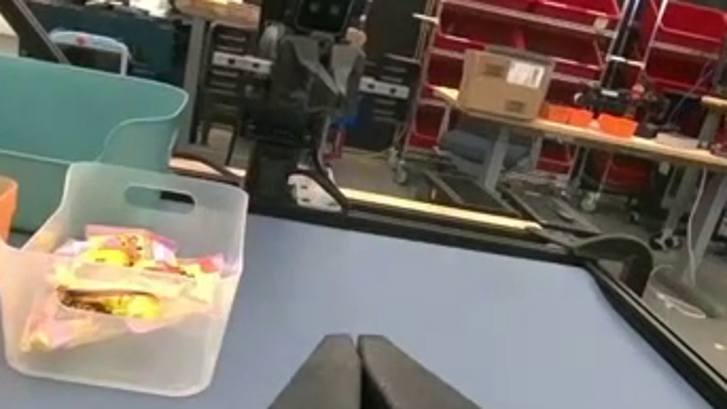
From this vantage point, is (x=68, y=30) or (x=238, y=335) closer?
(x=238, y=335)

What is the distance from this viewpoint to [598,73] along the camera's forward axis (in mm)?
4360

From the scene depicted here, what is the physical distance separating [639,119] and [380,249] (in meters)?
3.10

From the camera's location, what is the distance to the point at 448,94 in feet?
10.54

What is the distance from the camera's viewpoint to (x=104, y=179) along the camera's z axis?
52.4 cm

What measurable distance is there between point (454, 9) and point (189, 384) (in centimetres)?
418.4

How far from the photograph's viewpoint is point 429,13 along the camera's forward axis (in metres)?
4.32

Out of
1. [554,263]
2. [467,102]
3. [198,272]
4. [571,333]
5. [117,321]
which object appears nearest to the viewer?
[117,321]

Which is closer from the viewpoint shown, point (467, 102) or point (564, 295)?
point (564, 295)

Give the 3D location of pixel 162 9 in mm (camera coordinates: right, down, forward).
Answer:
(-793, -763, 2667)

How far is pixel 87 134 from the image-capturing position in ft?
2.25

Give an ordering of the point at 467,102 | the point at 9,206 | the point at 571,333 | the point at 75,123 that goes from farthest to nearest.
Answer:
1. the point at 467,102
2. the point at 75,123
3. the point at 571,333
4. the point at 9,206

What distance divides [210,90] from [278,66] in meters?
0.06

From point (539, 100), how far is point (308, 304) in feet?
8.37

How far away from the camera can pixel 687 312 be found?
3.31m

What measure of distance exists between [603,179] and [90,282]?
4589 millimetres

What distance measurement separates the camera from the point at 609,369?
0.57m

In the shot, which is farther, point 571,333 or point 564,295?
point 564,295

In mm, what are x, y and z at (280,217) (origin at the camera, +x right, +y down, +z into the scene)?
(-91, 14, 739)

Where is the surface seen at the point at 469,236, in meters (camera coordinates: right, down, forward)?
(0.116, 0.037, 0.785)

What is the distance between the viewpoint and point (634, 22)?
4.57 m

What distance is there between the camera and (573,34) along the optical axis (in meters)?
4.39

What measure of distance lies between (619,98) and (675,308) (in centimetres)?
102.2
